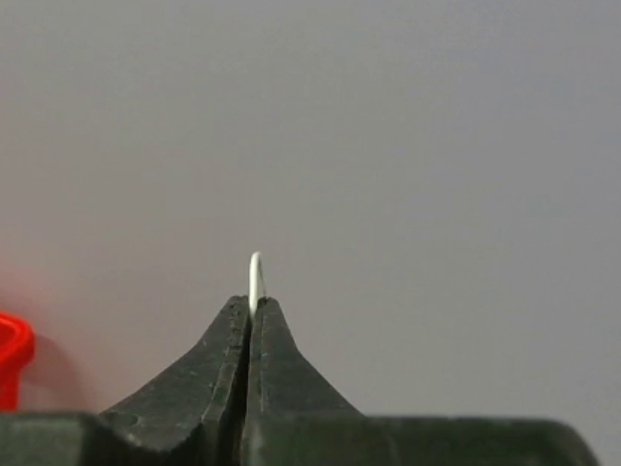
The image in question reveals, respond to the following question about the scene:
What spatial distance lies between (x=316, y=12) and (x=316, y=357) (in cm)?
19.8

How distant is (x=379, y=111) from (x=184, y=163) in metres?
0.119

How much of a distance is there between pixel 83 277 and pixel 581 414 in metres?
0.321

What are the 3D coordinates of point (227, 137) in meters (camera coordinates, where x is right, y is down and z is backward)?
(-0.046, -0.053, -0.325)

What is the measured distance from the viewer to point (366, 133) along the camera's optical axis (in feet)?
0.975

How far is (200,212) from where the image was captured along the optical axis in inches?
13.78

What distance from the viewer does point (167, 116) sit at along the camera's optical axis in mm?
333

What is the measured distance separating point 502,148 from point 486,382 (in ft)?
0.428

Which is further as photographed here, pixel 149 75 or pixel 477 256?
pixel 149 75

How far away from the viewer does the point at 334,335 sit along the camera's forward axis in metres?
0.351

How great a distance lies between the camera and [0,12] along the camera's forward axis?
0.343 metres

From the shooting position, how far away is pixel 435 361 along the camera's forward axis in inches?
13.12

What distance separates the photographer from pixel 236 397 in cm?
8.9

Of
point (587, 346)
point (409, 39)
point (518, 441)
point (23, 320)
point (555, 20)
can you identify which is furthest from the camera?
point (23, 320)

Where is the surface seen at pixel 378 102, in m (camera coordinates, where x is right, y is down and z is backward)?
(0.032, -0.063, -0.290)

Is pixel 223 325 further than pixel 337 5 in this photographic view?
No

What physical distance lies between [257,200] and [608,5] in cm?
18.9

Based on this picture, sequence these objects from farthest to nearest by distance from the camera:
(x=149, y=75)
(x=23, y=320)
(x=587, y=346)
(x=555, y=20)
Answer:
(x=23, y=320), (x=149, y=75), (x=587, y=346), (x=555, y=20)

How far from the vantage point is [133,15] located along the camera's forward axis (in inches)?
12.48

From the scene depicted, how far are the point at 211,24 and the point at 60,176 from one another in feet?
0.495

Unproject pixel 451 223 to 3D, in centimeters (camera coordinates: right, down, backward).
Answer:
(7.0, -0.5, -29.8)

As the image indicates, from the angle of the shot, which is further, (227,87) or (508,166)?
(227,87)

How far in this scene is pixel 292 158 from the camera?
31.6 cm
